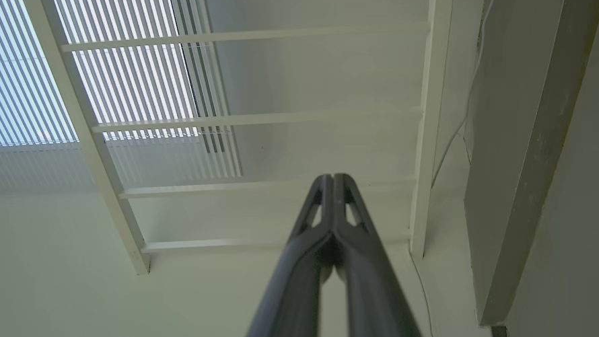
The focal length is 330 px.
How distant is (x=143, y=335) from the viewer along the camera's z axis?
993 mm

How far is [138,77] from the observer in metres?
0.86

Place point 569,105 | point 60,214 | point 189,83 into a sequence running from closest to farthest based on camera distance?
1. point 569,105
2. point 189,83
3. point 60,214

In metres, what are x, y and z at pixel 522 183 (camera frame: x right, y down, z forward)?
(0.484, 0.034, 0.678)

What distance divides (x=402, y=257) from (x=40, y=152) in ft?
4.09

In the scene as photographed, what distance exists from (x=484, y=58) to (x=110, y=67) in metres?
0.94

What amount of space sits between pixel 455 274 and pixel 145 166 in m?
1.06

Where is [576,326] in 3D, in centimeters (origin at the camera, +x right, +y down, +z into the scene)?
(56.5, 32.5, 62.6)

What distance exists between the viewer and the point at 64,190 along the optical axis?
1.18 m

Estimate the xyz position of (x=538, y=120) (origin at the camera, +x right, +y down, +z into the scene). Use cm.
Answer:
(46.8, -9.4, 60.3)

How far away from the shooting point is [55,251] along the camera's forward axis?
3.630 feet

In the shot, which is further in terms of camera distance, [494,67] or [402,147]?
[402,147]

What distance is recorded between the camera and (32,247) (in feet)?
3.68

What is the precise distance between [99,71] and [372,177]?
83.8cm

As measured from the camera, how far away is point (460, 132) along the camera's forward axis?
0.98 metres

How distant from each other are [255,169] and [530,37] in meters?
0.83

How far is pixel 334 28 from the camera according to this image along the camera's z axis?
2.230 feet

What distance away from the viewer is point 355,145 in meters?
1.06

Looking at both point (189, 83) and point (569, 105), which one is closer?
point (569, 105)

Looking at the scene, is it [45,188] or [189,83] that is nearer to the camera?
[189,83]

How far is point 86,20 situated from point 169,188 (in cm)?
45.8

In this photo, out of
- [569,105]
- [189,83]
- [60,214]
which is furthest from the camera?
[60,214]

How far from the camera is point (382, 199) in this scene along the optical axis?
1.02 metres
